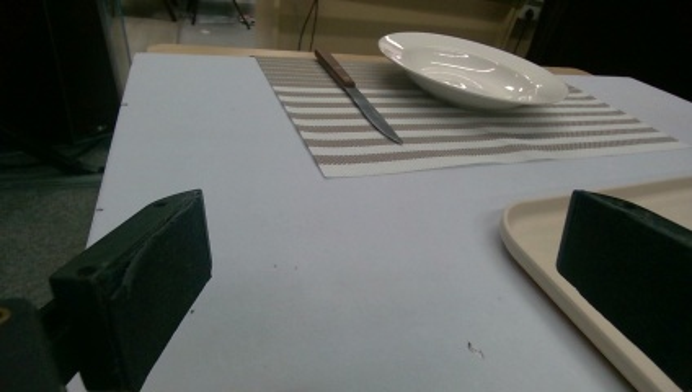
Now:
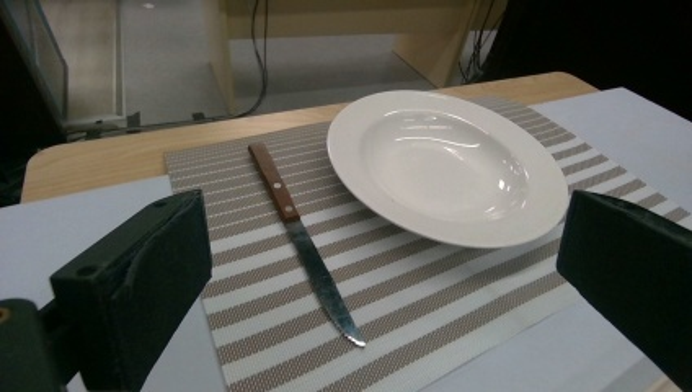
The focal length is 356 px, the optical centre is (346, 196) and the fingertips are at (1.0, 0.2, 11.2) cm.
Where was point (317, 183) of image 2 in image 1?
[367, 78]
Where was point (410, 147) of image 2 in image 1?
[441, 69]
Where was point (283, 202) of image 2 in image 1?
[343, 75]
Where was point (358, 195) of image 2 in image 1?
[403, 65]
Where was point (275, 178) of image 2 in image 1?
[336, 65]
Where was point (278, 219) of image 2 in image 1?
[337, 87]
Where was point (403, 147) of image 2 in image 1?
[435, 68]
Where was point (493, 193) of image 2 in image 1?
[504, 91]
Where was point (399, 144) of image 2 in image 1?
[433, 65]
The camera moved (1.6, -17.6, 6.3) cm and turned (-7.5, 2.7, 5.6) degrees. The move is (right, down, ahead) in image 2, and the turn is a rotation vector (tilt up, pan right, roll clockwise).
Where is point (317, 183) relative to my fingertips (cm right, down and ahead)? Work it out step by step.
In image 1: (367, 78)
Lens distortion: small
Corrected for the turn = (367, 78) rotated by (7.5, -2.7, -5.6) degrees = (336, 23)
Shift in y = 23 − 183 = -160 px
Pixels from centre = 23 − 196 = -173 px
Depth = (focal length × move down − pixels from centre × move ahead) / shift = (356 × (-17.6) − (-173) × 6.3) / (-160) = (-6265.6 − (-1089.9)) / (-160) = -5175.7 / (-160) = 32.3 cm
Right of the camera = (x − centre x) × depth / focal length = (317 − 346) × 32.3 / 356 = -2.6 cm
Down from the camera = (y − centre y) × depth / focal length = (183 − 196) × 32.3 / 356 = -1.2 cm
From the fingertips = (right, down, depth) − fingertips = (-2.6, -1.2, 32.3) − (1.0, 0.2, 11.2) = (-3.6, -1.4, 21.1) cm
Between the fingers? no
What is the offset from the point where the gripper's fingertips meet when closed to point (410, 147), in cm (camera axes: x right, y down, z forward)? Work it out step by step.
In image 1: (441, 69)
Lens distortion: small
Corrected for the turn = (441, 69) rotated by (7.5, -2.7, -5.6) degrees = (413, 7)
Shift in y = 7 − 147 = -140 px
Pixels from centre = 7 − 196 = -189 px
Depth = (focal length × move down − pixels from centre × move ahead) / shift = (356 × (-17.6) − (-189) × 6.3) / (-140) = (-6265.6 − (-1190.7)) / (-140) = -5074.9 / (-140) = 36.2 cm
Right of the camera = (x − centre x) × depth / focal length = (410 − 346) × 36.2 / 356 = 6.5 cm
Down from the camera = (y − centre y) × depth / focal length = (147 − 196) × 36.2 / 356 = -5.0 cm
From the fingertips = (right, down, depth) − fingertips = (6.5, -5.0, 36.2) − (1.0, 0.2, 11.2) = (5.5, -5.2, 25.0) cm
Between the fingers? no
